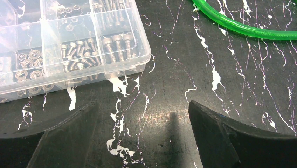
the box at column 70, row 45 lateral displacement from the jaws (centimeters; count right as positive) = -7.7
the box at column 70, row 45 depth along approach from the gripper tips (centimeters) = 5.1
